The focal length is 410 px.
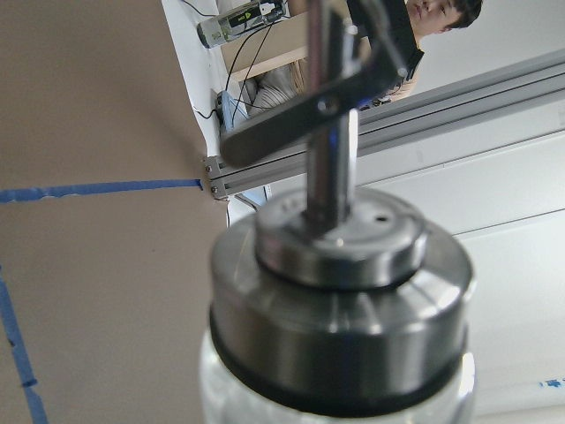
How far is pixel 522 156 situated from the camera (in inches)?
88.60

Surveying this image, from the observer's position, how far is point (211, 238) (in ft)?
1.952

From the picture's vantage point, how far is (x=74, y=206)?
1.157 feet

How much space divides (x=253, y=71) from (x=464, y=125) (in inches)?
34.36

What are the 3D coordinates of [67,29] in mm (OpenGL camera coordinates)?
(-215, 180, -405)

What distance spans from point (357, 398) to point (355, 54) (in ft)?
0.377

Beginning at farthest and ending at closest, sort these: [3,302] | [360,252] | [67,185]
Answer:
[67,185]
[3,302]
[360,252]

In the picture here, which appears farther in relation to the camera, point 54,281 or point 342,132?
point 54,281

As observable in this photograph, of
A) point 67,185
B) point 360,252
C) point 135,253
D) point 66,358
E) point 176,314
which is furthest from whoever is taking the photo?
point 176,314

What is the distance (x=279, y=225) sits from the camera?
15.6cm

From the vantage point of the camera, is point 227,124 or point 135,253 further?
point 227,124

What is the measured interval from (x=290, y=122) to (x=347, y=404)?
0.097 meters

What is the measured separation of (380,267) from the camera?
139mm

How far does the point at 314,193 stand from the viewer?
155mm

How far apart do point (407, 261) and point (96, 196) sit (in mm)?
324

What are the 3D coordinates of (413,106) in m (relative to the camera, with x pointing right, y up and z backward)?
(0.175, 0.140, -0.549)

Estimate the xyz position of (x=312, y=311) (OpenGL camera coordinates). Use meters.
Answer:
(0.009, -0.033, -0.135)

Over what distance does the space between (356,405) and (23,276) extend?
10.15 inches

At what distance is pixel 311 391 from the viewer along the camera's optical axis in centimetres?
13.7

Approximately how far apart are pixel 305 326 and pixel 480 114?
0.499m

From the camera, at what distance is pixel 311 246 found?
0.142 metres

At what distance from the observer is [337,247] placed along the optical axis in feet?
0.460

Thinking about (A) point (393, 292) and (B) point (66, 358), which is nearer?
(A) point (393, 292)
